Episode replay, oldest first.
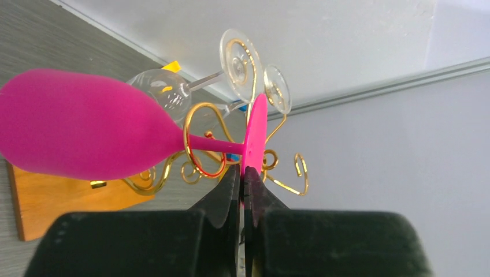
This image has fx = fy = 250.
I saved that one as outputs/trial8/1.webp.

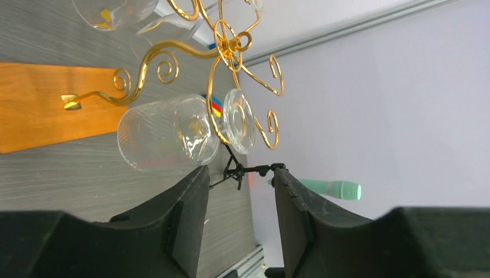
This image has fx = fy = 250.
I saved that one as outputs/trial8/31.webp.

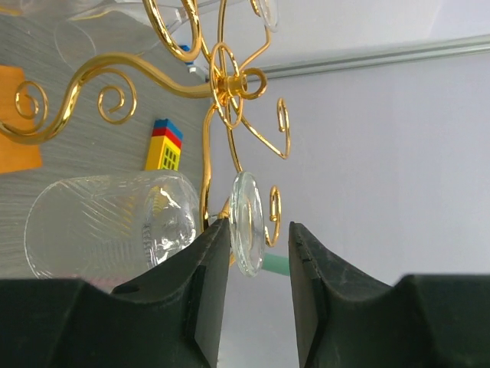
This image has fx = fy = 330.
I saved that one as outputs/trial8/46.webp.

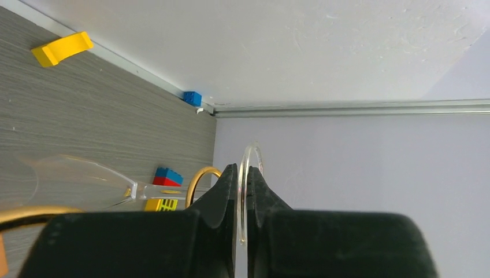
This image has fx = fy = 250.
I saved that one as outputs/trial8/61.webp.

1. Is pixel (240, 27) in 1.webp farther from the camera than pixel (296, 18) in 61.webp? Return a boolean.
true
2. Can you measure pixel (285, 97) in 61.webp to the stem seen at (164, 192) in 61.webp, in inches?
15.6 inches
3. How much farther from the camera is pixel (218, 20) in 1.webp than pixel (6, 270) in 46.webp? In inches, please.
4.7 inches
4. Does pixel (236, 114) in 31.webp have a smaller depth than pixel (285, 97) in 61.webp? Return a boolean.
true
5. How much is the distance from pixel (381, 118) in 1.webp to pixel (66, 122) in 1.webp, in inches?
35.3 inches
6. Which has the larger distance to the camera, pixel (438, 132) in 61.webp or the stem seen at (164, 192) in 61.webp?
pixel (438, 132) in 61.webp
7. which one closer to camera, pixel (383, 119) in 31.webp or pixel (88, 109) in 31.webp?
pixel (88, 109) in 31.webp
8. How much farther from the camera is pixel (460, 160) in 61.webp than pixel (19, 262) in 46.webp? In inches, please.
8.0 inches
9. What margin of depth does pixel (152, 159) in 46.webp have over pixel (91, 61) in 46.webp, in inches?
16.1 inches
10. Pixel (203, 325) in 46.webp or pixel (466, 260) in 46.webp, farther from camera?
pixel (466, 260) in 46.webp
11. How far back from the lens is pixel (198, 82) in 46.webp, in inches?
35.5 inches
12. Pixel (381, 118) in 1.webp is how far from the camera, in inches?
32.7 inches
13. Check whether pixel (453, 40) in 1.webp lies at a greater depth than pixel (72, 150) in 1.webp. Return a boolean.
true
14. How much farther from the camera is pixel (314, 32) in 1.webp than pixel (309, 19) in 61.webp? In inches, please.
8.8 inches
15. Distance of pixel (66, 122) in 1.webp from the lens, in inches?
4.9 inches
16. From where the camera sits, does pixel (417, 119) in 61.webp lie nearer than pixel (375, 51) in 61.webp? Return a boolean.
false
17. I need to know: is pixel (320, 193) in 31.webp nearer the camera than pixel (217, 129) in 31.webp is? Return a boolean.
false
